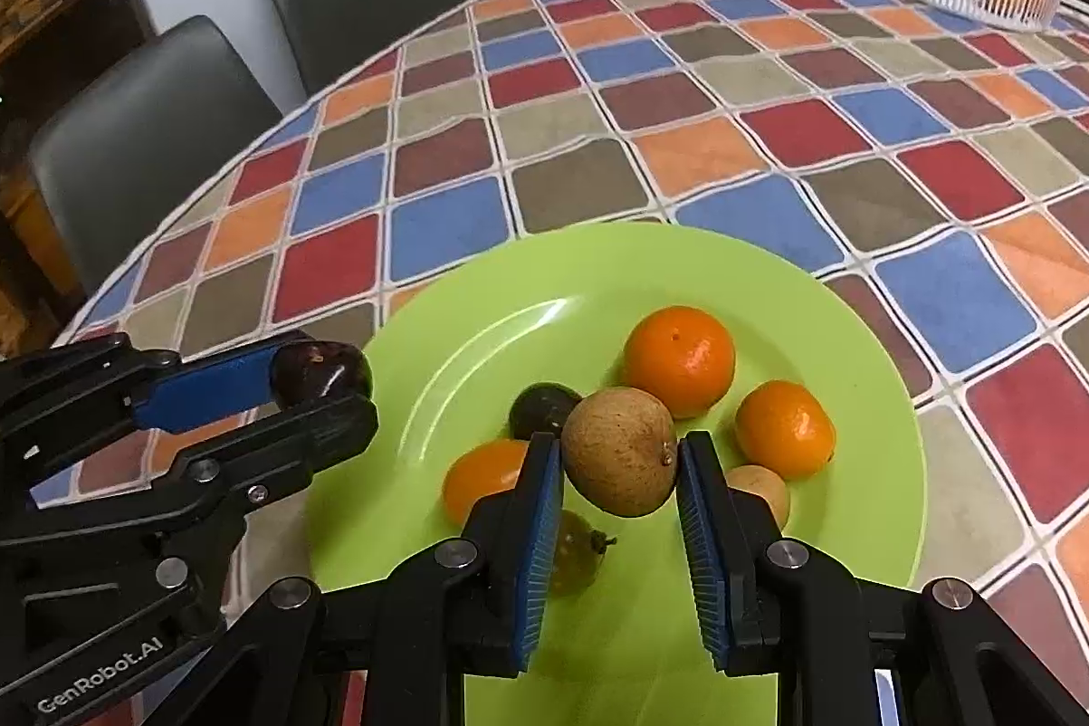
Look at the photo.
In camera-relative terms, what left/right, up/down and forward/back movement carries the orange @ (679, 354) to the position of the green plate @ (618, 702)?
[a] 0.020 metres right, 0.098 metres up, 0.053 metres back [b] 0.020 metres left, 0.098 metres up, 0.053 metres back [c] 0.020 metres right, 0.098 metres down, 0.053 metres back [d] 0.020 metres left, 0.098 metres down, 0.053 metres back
d
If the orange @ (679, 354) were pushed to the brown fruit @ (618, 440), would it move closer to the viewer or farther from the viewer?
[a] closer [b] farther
a
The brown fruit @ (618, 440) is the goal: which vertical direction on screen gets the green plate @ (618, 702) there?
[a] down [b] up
b
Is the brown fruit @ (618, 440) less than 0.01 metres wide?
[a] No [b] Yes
a
